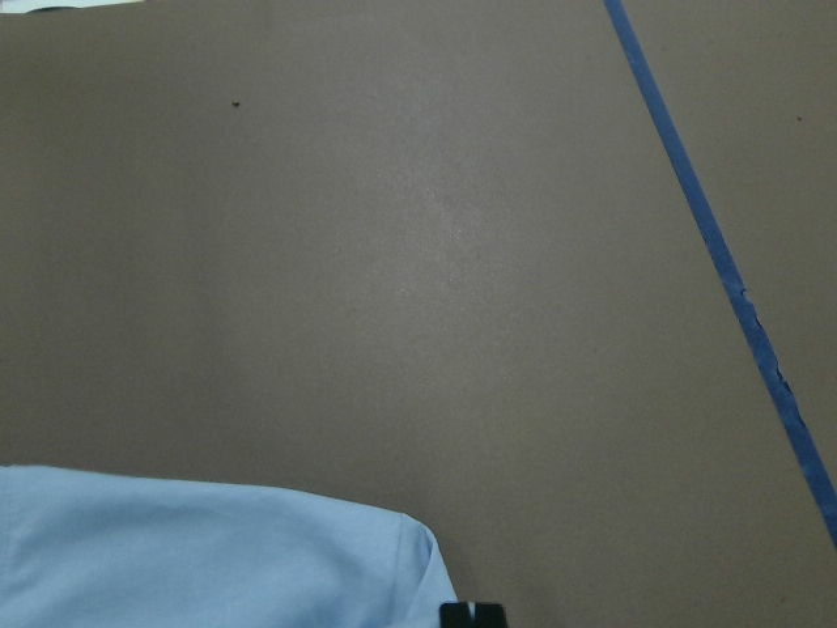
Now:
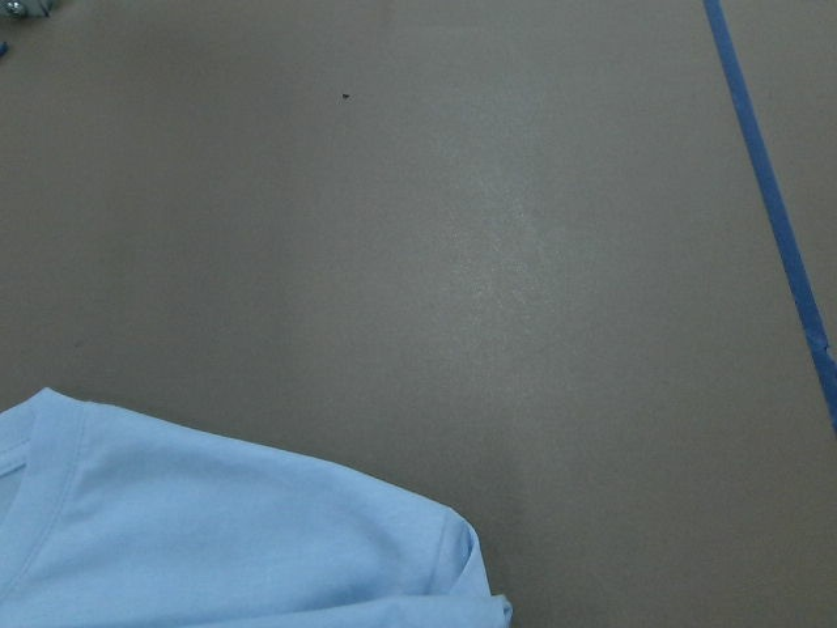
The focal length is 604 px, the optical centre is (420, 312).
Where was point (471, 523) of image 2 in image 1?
[427, 525]
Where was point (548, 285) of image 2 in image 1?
[469, 272]
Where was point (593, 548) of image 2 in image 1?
[545, 526]
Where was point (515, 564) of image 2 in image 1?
[473, 555]
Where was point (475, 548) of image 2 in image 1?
[434, 549]
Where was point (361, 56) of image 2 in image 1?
[247, 60]
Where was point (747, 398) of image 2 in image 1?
[674, 353]
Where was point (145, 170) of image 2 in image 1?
[34, 214]
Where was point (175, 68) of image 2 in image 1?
[50, 99]
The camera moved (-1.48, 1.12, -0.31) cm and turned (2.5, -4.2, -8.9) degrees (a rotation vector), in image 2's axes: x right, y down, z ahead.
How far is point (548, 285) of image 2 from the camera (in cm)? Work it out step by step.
Match in image 1: (469, 272)
Lens distortion: small
Without the rotation = (469, 272) rotated by (-2.5, 4.2, 8.9) degrees = (517, 310)
Parallax in x = 517 - 548 = -31 px
Pixels from centre = 517 - 420 = 97 px
Depth = (focal length × move right - pixels from centre × move ahead) / parallax = (604 × (-1.48) - 97 × (-0.31)) / (-31) = (-893.92 - (-30.07)) / (-31) = -863.85 / (-31) = 27.9 cm
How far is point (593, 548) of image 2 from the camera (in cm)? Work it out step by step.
Match in image 1: (545, 526)
Lens distortion: small
Without the rotation = (545, 526) rotated by (-2.5, 4.2, 8.9) degrees = (556, 581)
Parallax in x = 556 - 593 = -37 px
Pixels from centre = 556 - 420 = 136 px
Depth = (focal length × move right - pixels from centre × move ahead) / parallax = (604 × (-1.48) - 136 × (-0.31)) / (-37) = (-893.92 - (-42.16)) / (-37) = -851.76 / (-37) = 23.0 cm
